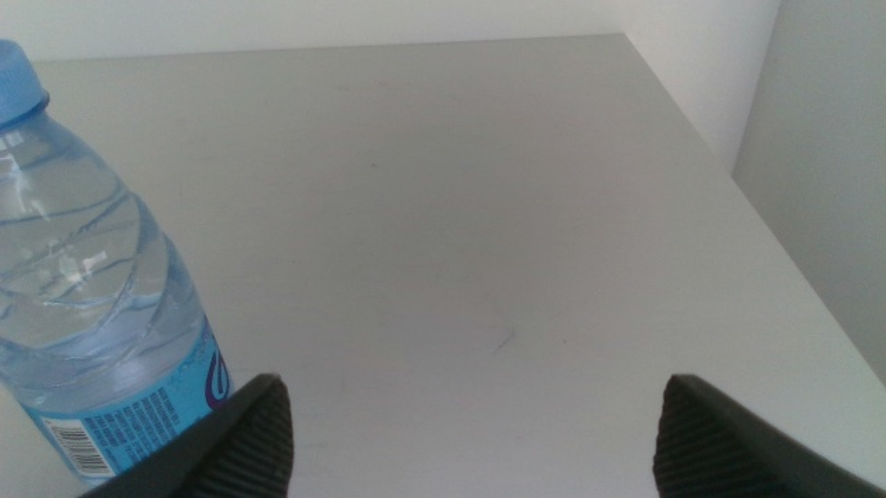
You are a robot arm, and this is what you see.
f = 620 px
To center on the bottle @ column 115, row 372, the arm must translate left.
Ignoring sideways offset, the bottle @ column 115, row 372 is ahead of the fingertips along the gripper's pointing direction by 6.2 centimetres.
